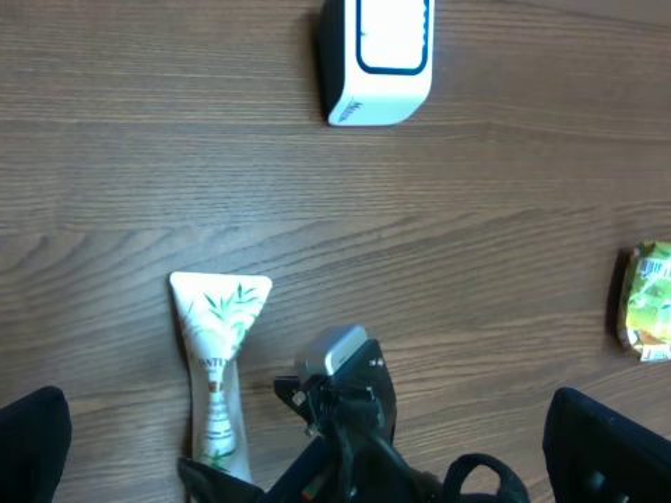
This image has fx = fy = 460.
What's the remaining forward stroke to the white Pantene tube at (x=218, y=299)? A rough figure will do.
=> Looks like 10 in.
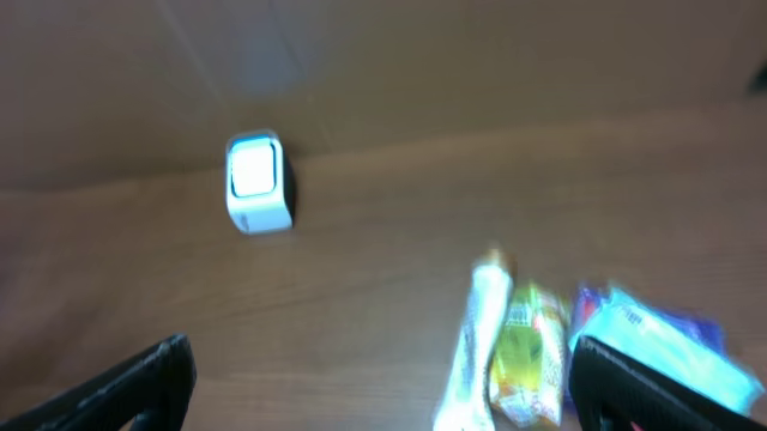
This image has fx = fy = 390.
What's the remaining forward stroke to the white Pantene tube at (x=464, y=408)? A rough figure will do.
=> Looks like 8 in.
